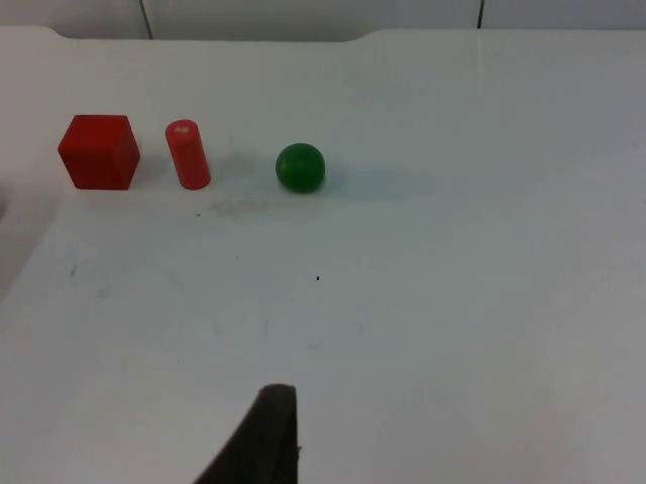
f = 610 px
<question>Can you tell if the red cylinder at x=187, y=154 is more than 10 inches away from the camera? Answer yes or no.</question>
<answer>Yes.</answer>
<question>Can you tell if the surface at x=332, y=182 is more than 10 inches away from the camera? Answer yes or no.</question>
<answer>Yes.</answer>
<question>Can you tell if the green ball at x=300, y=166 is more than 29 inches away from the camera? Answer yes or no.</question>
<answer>No.</answer>
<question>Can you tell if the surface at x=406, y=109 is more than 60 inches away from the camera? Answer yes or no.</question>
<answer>No.</answer>
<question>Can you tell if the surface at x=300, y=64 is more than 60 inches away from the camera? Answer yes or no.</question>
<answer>No.</answer>
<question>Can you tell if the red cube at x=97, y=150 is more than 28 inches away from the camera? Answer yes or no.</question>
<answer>No.</answer>
